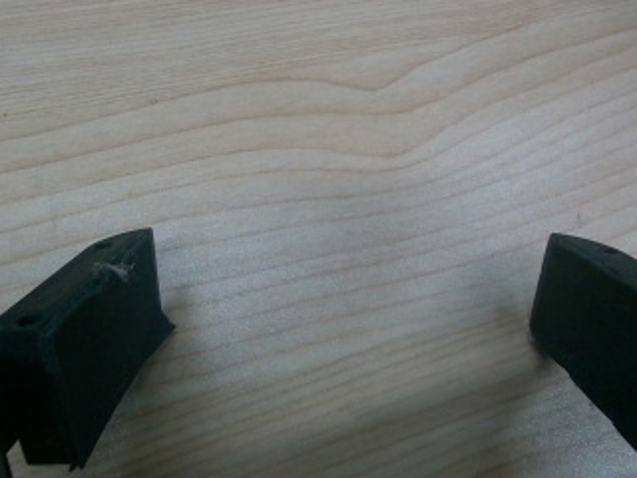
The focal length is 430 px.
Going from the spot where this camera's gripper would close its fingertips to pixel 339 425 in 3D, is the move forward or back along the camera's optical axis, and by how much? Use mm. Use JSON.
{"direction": "back", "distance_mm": 24}

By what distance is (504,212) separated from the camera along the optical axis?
114 millimetres

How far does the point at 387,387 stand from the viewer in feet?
0.308

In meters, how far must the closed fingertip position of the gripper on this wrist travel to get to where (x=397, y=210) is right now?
0.021

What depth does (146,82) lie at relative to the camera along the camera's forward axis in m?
0.130

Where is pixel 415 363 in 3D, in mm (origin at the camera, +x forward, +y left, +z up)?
(96, -21, -28)

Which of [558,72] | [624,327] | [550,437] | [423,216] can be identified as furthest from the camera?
[558,72]

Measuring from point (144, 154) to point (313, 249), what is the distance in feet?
0.181

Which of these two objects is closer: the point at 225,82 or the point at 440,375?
the point at 440,375

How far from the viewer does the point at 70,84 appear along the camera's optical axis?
12.9 centimetres

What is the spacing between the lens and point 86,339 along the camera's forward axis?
0.065 meters

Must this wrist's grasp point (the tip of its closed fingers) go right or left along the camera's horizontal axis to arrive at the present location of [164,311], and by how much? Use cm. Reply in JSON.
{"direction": "left", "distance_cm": 4.2}

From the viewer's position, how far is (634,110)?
13.1 cm

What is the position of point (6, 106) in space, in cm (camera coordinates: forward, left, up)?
(12.4, 9.2, 3.9)

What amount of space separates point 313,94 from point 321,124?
1.2 cm

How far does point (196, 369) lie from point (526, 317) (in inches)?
3.01

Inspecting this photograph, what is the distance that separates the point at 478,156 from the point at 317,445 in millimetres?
86

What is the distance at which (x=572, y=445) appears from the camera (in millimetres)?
90

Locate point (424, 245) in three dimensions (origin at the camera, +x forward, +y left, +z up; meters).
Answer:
(0.109, -0.027, -0.002)

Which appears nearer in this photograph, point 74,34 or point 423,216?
point 423,216

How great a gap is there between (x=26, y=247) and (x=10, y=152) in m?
0.032

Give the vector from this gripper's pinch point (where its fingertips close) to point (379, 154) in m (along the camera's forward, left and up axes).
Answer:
(0.007, -0.010, 0.031)

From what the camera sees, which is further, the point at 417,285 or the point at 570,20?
the point at 570,20

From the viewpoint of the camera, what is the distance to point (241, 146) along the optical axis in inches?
4.75

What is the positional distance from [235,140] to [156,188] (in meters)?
0.026

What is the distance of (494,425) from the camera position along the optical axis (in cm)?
9.1

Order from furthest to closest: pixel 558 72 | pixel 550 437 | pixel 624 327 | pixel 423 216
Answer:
pixel 558 72
pixel 423 216
pixel 550 437
pixel 624 327
